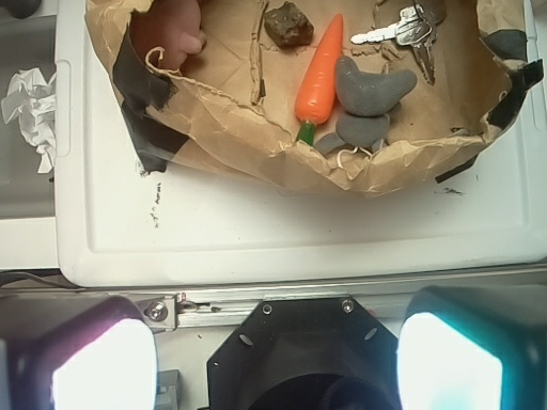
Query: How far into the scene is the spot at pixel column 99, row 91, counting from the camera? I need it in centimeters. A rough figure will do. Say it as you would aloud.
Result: Twenty-nine centimetres
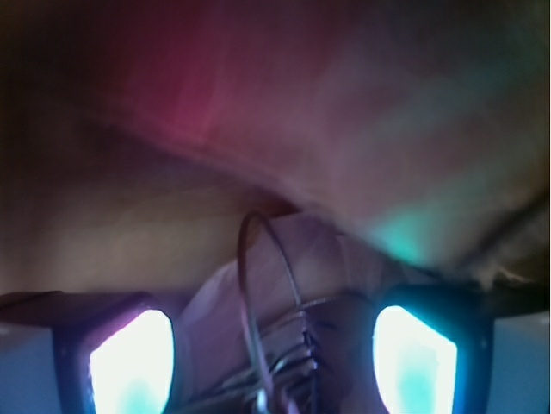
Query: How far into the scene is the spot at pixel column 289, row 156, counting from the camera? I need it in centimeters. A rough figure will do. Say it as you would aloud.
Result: Nine centimetres
